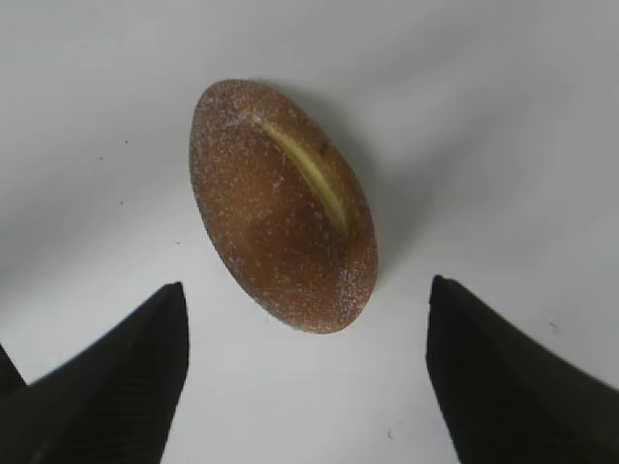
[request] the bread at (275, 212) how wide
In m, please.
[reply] About 0.059 metres
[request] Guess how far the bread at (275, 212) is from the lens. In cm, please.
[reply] About 17.1 centimetres
